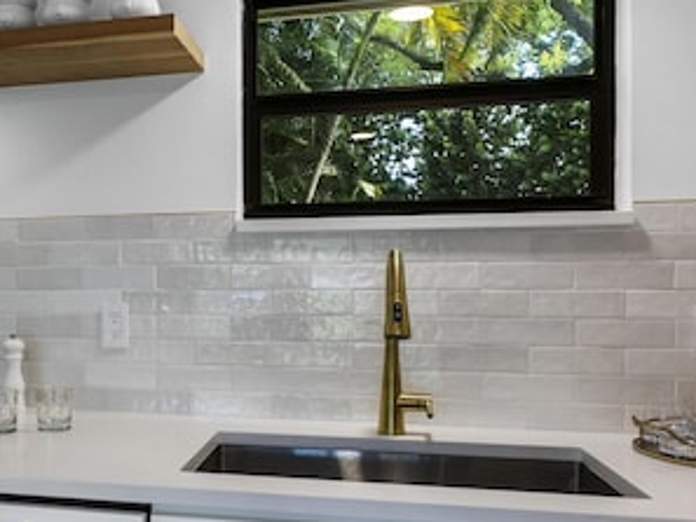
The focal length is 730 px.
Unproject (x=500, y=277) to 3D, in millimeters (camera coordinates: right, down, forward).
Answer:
(350, 46, 1893)

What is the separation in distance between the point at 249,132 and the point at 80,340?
74 cm

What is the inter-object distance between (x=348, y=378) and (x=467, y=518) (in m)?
0.73

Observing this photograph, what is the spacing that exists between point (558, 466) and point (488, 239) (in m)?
0.55

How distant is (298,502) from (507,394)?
2.70 feet

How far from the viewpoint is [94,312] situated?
1912mm

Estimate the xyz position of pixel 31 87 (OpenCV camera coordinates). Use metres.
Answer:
(-0.89, -0.49, 1.97)

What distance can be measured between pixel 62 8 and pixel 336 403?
1.19 meters

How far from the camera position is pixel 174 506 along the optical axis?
122 centimetres

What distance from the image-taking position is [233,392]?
1.89 metres

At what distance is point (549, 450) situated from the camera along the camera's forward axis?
1.71m

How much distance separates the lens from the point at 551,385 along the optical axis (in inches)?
73.6

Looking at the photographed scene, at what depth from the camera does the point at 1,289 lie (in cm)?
192

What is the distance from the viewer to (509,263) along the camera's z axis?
6.21ft

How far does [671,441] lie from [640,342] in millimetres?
299

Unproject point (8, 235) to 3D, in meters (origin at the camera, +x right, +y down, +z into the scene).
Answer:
(-0.96, -0.08, 1.93)

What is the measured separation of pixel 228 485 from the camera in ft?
3.98

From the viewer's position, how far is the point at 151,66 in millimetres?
1850
